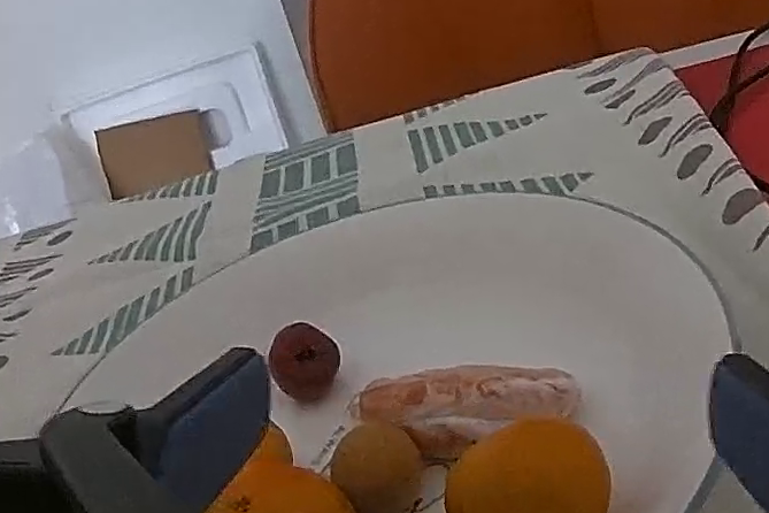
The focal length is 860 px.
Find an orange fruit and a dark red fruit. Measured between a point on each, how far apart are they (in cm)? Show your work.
Orange fruit: at (532, 491), depth ≈ 17.6 cm
Dark red fruit: at (302, 355), depth ≈ 26.6 cm
Gap across the image ≈ 6.9 cm
Depth gap = 26.6 - 17.6 = 9.0 cm
Distance = sqrt(gap across the image^2 + depth gap^2) = sqrt(6.9^2 + 9.0^2) = 11.3 cm
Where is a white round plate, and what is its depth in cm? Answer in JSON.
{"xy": [507, 278], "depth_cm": 27.6}
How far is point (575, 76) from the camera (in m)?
0.489
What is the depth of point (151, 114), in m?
1.645
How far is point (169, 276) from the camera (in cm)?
38.4
